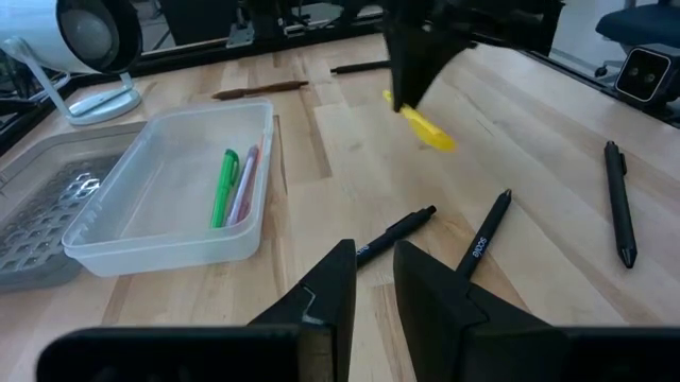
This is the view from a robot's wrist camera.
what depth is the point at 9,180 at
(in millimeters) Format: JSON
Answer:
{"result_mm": 355}
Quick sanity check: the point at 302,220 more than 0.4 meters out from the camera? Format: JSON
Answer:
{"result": false}
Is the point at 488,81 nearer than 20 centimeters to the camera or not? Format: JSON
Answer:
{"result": false}
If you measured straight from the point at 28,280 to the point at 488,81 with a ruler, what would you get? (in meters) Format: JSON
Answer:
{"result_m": 0.526}
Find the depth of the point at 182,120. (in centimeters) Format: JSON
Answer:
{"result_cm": 40.3}
